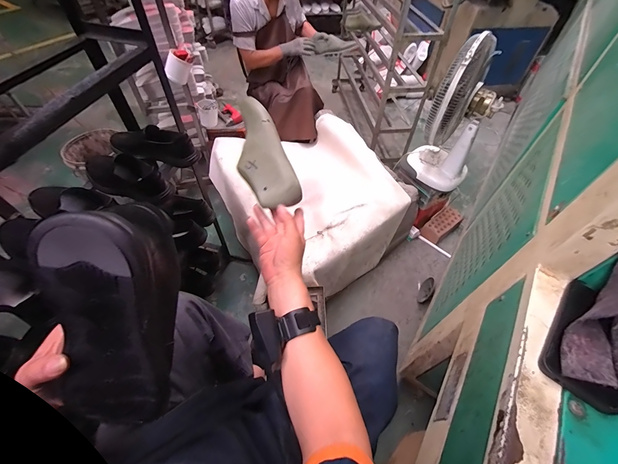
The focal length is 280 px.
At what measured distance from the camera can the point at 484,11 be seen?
1.868 meters

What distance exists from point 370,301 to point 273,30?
5.292ft

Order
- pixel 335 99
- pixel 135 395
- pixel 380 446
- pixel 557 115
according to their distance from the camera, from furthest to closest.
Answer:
pixel 335 99 > pixel 380 446 > pixel 557 115 > pixel 135 395

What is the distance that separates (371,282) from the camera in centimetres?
146.0

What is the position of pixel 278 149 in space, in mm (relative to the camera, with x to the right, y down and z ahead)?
(-56, -155, 526)

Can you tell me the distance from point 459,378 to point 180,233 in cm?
91.7

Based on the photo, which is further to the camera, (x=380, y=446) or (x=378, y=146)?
(x=378, y=146)

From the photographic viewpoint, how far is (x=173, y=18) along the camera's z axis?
1135 millimetres

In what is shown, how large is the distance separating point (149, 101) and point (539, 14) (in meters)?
2.583

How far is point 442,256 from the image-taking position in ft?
4.880

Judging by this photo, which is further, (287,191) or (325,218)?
(325,218)

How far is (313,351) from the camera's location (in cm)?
38.6

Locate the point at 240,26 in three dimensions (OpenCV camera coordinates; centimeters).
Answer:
(-38.3, -114.8, 156.1)

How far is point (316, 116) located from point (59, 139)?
1844 millimetres

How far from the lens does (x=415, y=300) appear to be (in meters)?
1.363

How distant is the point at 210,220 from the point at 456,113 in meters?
1.066

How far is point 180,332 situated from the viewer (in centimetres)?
51.0

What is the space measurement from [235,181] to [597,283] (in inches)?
49.18

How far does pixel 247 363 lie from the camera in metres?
0.765

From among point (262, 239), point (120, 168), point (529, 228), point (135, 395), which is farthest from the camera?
point (120, 168)

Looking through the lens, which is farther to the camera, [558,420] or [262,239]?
[262,239]

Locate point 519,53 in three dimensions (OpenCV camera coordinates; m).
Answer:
(1.596, -1.346, 2.110)

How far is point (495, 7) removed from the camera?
1.897 meters
